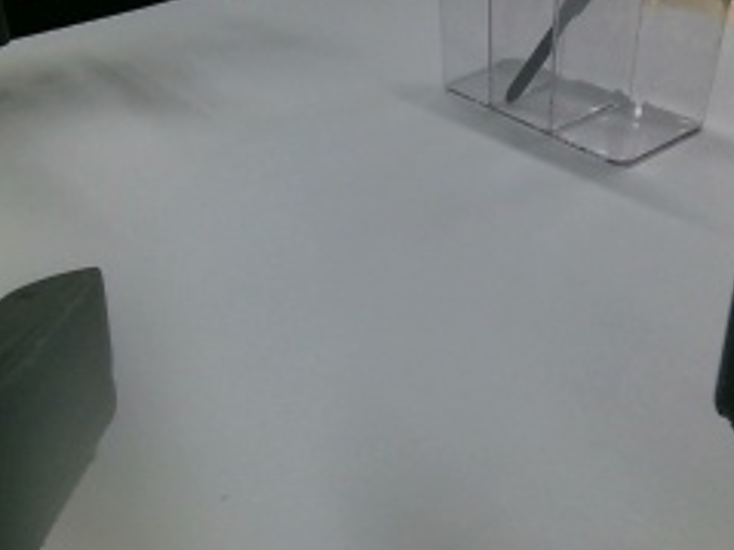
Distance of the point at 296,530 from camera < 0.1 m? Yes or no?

no

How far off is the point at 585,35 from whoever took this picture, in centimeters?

27.0

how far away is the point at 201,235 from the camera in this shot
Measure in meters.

0.281

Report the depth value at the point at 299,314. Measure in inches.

9.2

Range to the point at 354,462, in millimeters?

184

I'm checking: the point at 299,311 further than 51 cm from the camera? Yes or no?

no

